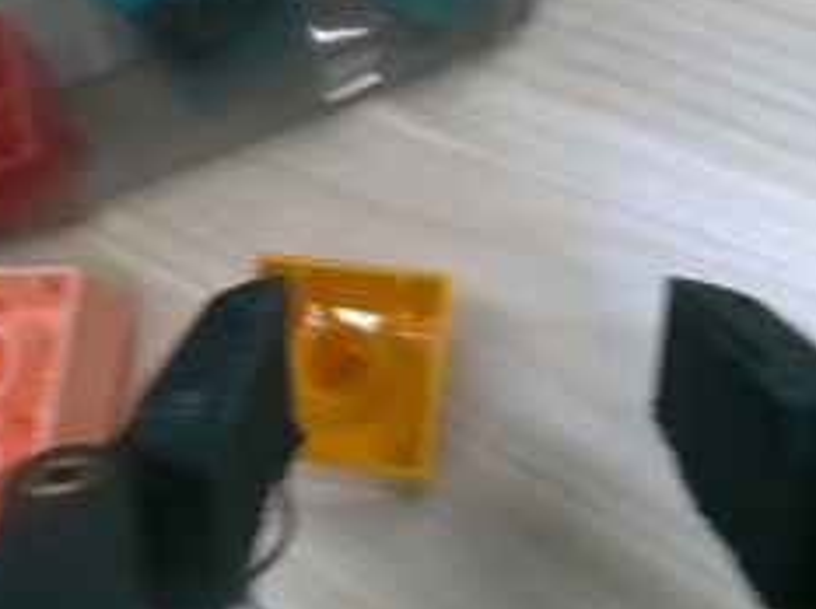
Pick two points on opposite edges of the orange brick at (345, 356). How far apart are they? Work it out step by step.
Real size ≈ 3.4 cm
Edge pixels: (335, 464), (355, 265)
Size in the image = √((355 - 335)² + (464 - 265)²) = 200 px
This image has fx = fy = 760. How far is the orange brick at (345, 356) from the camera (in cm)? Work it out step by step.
Distance from the camera = focal length × real size / size in the image = 760 × 3.4 / 200 = 12.9 cm
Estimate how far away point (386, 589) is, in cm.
12.6
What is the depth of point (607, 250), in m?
0.14
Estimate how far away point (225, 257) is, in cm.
15.0
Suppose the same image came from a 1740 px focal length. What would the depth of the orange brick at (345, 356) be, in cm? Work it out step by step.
Distance from the camera = focal length × real size / size in the image = 1740 × 3.4 / 200 = 29.6 cm
